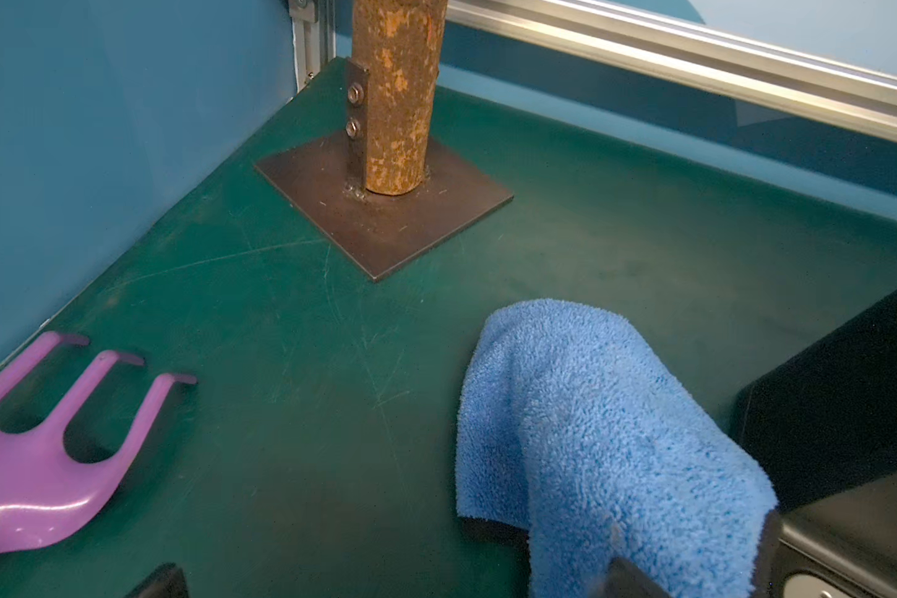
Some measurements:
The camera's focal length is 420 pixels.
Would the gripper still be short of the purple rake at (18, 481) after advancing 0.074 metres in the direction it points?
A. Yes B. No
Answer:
B
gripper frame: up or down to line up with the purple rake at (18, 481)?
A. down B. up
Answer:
A
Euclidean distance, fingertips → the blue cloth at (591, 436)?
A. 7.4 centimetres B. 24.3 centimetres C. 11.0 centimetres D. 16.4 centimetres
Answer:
A
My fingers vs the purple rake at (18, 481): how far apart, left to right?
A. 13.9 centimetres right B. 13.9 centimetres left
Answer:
B
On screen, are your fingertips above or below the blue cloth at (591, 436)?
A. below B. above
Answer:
A
